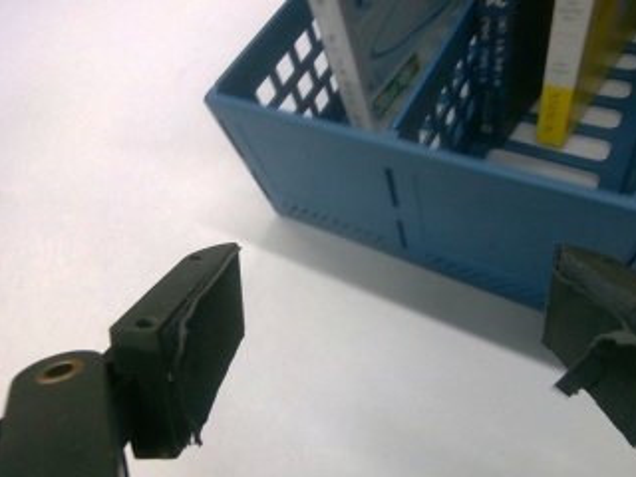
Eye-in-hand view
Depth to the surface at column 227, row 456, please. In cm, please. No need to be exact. 20 centimetres
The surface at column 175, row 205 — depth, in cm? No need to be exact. 28 centimetres
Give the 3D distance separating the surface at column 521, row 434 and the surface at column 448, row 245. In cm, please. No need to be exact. 8 centimetres
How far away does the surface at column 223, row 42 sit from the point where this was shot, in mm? 360 millimetres
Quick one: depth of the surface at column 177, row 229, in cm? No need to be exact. 27 centimetres
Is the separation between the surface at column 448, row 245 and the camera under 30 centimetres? yes
